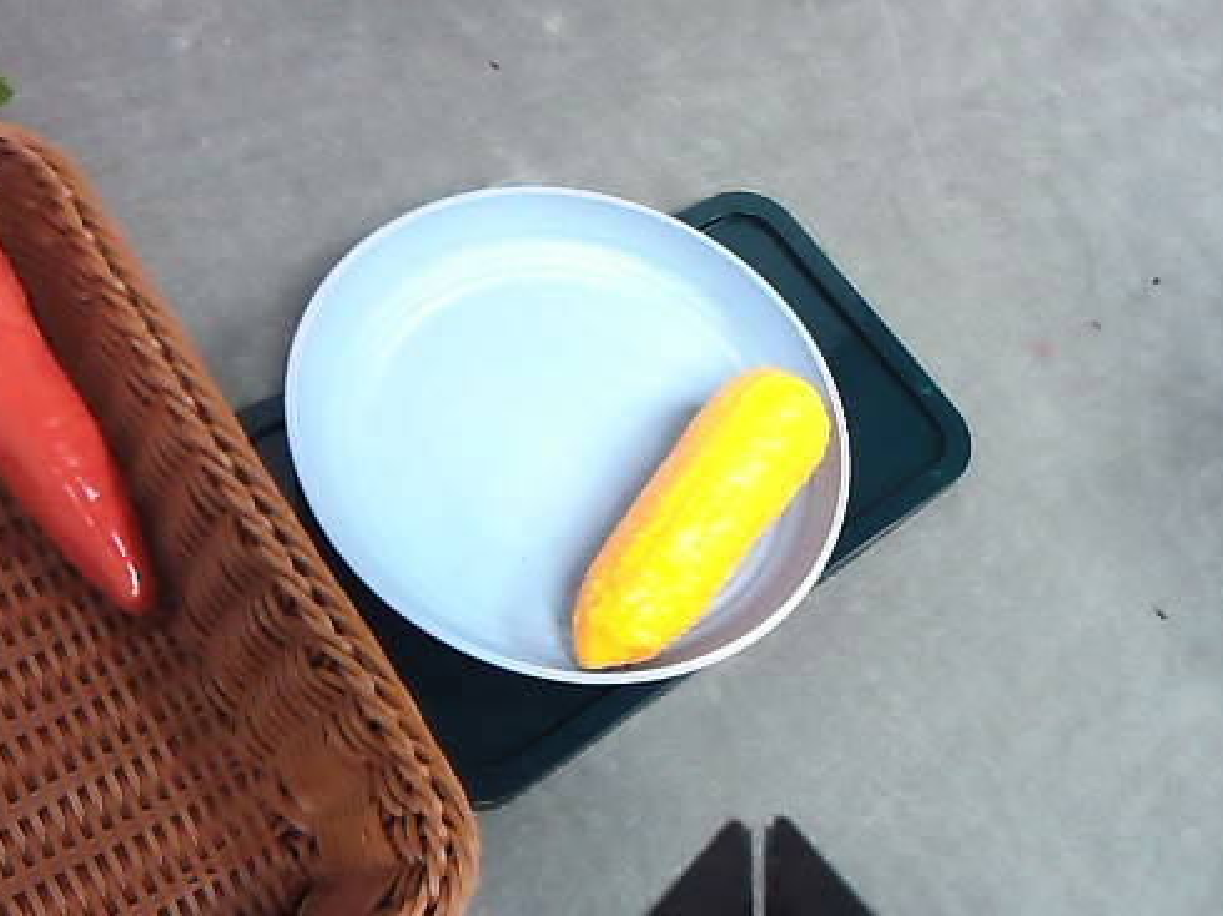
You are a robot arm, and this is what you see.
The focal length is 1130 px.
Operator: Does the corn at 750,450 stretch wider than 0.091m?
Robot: no
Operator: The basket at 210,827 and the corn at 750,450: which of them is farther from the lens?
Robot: The corn, I'd say.
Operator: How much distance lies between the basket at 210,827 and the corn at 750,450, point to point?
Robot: Looks like 207mm.
